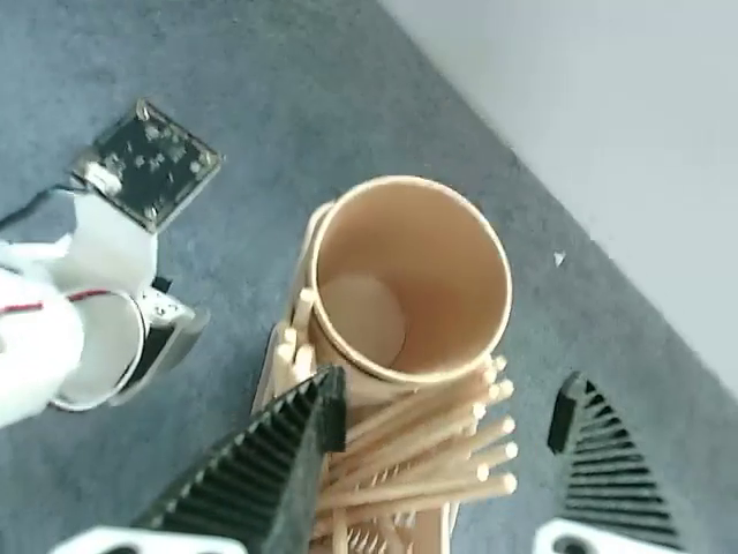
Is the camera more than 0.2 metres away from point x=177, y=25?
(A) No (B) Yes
B
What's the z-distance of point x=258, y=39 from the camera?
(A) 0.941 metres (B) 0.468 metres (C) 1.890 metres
B
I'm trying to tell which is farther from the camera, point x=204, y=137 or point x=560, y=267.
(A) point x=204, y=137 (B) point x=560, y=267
B
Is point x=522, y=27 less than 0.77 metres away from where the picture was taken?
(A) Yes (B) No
A
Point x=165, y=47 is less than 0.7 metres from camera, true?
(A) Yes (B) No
A
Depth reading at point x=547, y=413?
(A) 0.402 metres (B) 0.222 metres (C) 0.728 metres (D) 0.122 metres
A
